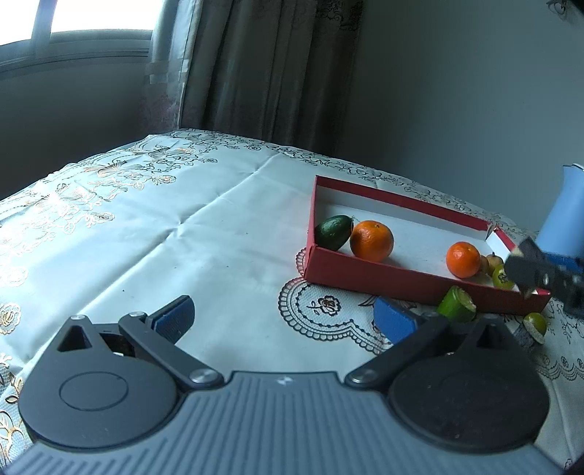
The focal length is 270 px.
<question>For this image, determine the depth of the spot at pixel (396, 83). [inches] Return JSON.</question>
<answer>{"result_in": 39.7}</answer>
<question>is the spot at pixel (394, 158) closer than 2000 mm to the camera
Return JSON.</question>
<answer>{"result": true}</answer>
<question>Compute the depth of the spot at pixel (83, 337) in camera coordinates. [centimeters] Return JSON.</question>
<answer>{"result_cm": 7.4}</answer>
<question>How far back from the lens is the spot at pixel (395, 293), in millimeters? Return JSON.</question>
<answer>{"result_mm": 215}</answer>
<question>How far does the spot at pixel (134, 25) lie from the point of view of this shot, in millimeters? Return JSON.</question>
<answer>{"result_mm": 538}</answer>
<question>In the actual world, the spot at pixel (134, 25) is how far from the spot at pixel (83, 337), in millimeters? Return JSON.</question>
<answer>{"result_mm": 883}</answer>
